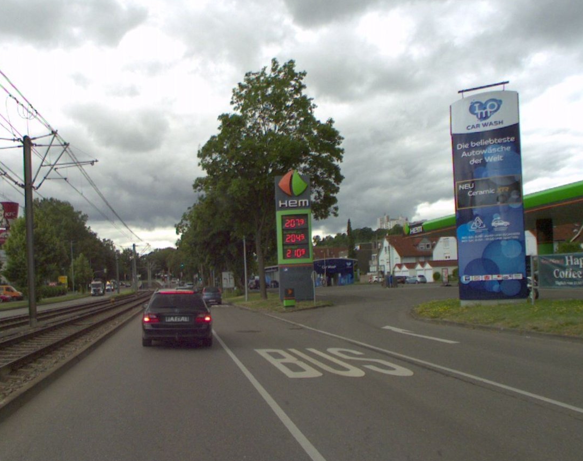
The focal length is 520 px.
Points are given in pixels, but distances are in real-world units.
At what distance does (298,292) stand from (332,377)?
23089mm

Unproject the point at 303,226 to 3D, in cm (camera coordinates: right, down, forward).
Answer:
(36, -18, 3236)

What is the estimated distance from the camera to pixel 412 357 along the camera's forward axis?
1103 centimetres

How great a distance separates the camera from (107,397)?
6.52 metres

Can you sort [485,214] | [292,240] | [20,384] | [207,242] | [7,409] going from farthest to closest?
[207,242] → [292,240] → [485,214] → [20,384] → [7,409]

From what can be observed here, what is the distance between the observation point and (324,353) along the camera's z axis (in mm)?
11588

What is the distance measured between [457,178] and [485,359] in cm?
1153

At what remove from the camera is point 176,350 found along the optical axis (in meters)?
11.8

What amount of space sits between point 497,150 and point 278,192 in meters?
14.0

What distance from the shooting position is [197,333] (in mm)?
11859

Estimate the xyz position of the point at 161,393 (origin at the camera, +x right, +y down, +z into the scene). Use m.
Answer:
(-1.84, 2.25, 6.95)

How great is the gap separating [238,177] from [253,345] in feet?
78.1

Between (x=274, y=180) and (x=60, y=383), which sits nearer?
(x=60, y=383)

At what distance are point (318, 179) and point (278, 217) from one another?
5573mm

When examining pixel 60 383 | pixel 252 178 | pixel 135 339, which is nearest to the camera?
pixel 60 383

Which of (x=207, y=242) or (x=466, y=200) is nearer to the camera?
(x=466, y=200)

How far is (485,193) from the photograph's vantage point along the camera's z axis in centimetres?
2066

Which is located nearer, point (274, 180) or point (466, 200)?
point (466, 200)

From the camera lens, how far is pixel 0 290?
5683cm

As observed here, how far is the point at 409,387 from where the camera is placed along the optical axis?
786 cm

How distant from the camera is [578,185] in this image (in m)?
31.7

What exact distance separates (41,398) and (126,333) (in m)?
9.94

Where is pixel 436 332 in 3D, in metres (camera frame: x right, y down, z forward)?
(3.76, 2.83, 15.56)
